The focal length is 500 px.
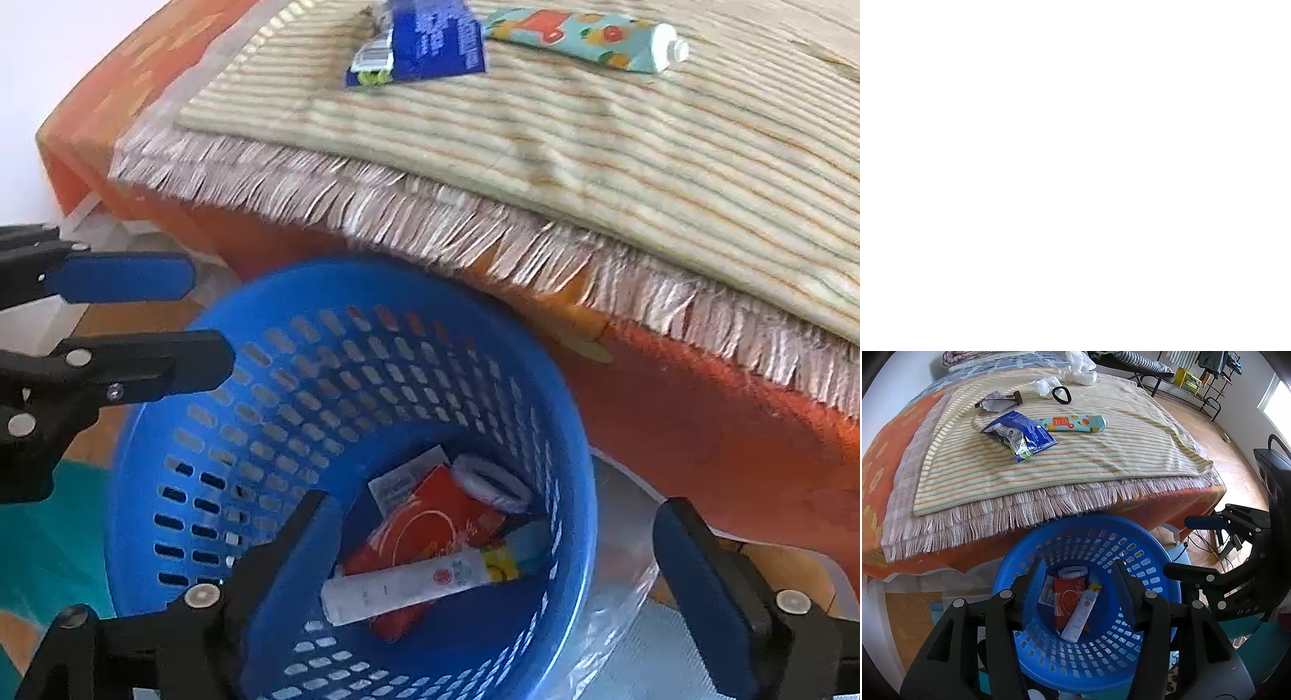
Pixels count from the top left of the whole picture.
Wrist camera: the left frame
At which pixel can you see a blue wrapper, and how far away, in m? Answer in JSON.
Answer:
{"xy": [428, 35], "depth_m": 0.200}

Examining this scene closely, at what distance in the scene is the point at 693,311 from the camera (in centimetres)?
13.4

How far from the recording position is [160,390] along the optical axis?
4.92 inches

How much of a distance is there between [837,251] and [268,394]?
318 mm

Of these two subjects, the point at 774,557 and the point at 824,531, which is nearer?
the point at 824,531

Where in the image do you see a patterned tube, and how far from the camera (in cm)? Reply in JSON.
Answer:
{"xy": [588, 40], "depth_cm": 18.0}

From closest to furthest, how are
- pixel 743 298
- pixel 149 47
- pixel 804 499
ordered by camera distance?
1. pixel 743 298
2. pixel 804 499
3. pixel 149 47

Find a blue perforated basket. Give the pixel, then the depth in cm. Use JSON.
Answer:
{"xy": [184, 448], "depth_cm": 27.6}

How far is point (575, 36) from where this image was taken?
0.598 feet

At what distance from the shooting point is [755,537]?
0.23 metres

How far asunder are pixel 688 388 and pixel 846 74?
196mm

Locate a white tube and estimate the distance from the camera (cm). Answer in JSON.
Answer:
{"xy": [401, 590], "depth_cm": 36.2}

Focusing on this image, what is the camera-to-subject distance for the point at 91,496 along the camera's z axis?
0.35 meters

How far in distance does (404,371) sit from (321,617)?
21.5cm

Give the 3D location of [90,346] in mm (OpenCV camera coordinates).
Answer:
(-92, -2, 110)

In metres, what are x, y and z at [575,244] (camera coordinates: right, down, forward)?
(0.047, -0.035, 0.152)

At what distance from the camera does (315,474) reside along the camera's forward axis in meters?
0.40

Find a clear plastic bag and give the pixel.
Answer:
(610, 619)

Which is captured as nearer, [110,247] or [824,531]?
[824,531]

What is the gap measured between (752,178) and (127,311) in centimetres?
83.7

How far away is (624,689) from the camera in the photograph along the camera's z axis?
0.31 m

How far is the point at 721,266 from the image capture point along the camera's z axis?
13.1 cm
